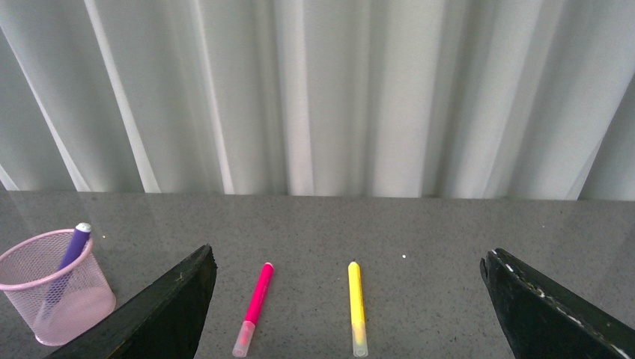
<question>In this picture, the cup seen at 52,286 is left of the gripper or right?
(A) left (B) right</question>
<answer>A</answer>
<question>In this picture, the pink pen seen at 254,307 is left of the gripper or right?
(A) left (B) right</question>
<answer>A</answer>
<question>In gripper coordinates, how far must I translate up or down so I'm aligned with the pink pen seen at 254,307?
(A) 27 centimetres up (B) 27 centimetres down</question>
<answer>B</answer>
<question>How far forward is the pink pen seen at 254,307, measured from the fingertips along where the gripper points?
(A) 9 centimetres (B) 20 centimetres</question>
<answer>B</answer>
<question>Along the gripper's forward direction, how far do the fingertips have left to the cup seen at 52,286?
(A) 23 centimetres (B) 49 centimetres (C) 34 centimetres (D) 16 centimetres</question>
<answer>D</answer>
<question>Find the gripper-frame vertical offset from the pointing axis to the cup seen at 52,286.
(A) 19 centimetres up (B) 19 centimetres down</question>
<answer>B</answer>
